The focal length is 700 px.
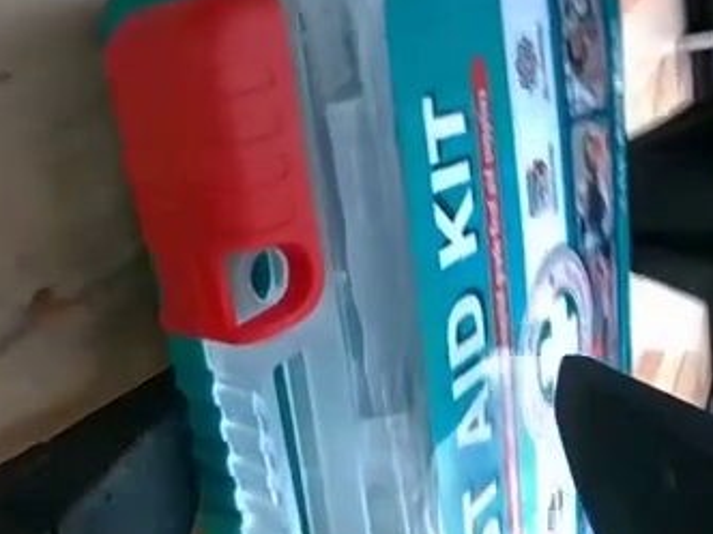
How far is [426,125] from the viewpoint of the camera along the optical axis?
10.1cm

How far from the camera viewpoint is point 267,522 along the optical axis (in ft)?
0.29

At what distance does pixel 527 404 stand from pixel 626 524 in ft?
0.11

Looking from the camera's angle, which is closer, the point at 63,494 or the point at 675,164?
the point at 63,494

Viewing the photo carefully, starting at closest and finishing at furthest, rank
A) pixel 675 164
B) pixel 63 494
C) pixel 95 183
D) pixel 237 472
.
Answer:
pixel 63 494, pixel 237 472, pixel 95 183, pixel 675 164

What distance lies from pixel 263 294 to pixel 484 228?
0.146 ft

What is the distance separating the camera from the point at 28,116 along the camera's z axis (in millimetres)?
102

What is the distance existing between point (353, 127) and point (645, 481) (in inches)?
2.22

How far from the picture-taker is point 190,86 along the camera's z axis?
75 millimetres

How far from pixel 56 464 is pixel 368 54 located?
0.204 feet

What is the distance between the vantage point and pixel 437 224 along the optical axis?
0.337 ft

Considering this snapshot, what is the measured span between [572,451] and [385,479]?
2.9cm

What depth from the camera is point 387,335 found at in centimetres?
9.6

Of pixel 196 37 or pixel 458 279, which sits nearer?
pixel 196 37

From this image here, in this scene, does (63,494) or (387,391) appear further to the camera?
(387,391)

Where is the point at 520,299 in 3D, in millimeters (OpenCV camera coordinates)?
(28, 6, 121)

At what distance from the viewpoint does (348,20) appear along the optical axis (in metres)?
0.09

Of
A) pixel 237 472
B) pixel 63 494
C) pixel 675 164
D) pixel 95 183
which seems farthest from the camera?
pixel 675 164

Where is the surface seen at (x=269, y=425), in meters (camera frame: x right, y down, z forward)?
(-0.011, 0.020, 0.087)

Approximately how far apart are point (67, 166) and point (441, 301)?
0.06m

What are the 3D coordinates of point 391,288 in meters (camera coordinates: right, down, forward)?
(0.005, 0.003, 0.096)

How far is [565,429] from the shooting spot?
10.6 cm

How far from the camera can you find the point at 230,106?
2.92 inches
